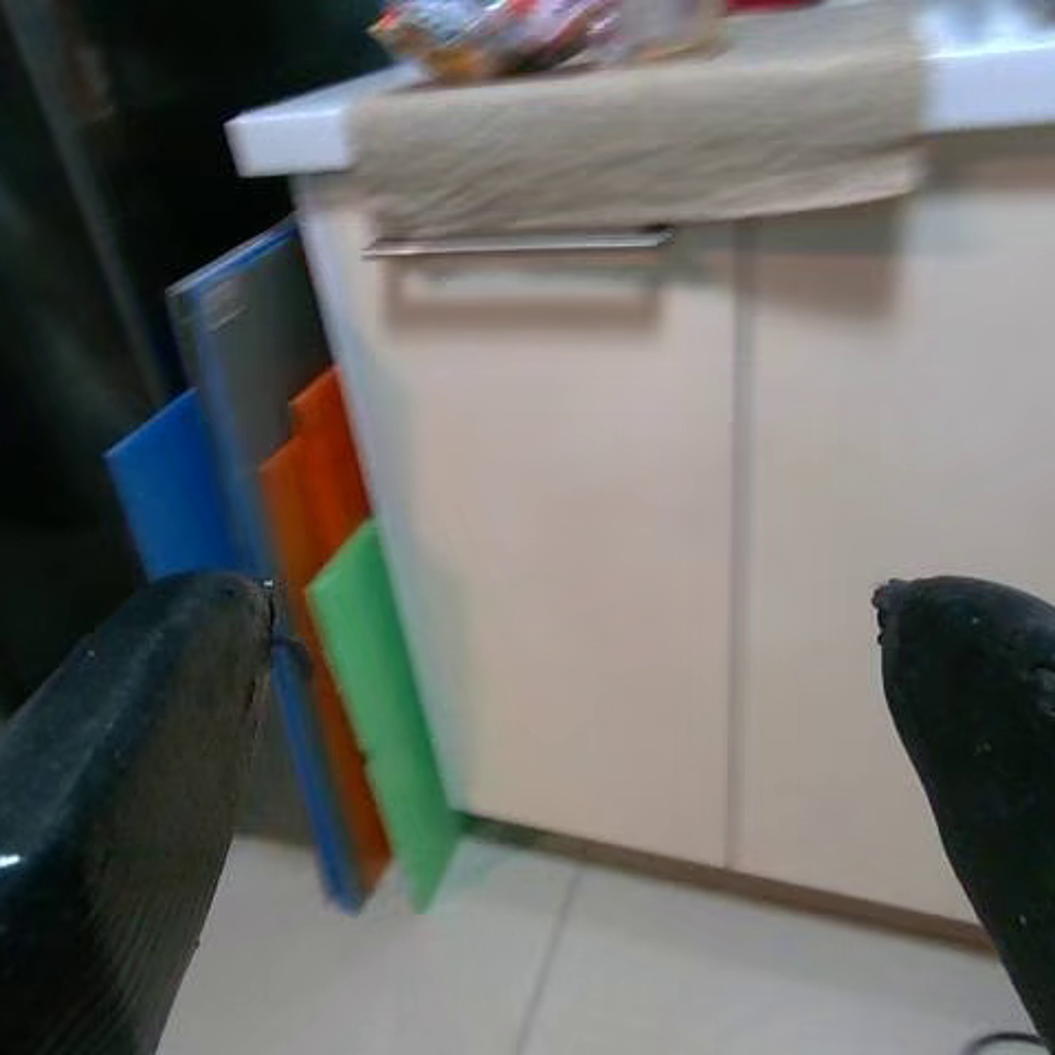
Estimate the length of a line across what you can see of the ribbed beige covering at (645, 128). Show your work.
Real size ≈ 30.8 cm
Edges: (357, 165), (921, 94)
Size in pixels = √((921 - 357)² + (165 - 94)²) = 568 px
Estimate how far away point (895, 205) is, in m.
0.468
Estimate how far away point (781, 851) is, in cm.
78.4
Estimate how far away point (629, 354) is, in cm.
56.8
